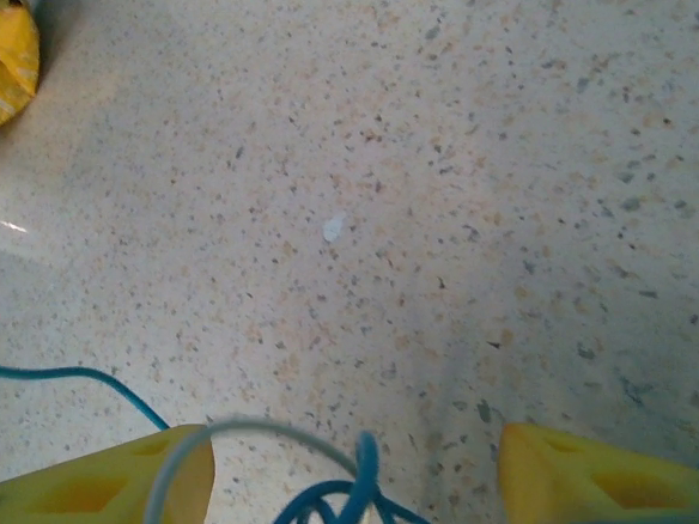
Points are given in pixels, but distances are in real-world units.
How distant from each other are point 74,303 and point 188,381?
100 millimetres

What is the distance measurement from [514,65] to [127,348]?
0.18 meters

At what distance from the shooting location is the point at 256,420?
145 mm

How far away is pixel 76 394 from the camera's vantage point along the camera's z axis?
0.20 metres

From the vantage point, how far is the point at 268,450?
0.14 m

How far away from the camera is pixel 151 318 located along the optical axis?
190 mm

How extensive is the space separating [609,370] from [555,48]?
86 mm

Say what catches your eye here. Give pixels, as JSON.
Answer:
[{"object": "blue cable", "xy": [344, 500]}]

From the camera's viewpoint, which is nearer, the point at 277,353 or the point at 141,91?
the point at 277,353

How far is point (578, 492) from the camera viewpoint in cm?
6.4

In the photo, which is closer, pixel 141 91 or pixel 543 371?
pixel 543 371

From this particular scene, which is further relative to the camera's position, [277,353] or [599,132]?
[277,353]

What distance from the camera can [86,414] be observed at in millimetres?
195

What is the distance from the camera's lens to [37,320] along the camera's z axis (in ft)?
0.80

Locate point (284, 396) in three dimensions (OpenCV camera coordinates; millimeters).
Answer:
(-20, 41, 142)

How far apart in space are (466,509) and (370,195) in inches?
3.55

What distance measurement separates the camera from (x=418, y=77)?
0.494ft

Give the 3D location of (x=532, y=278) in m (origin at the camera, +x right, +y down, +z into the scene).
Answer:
(0.044, 0.004, 0.113)
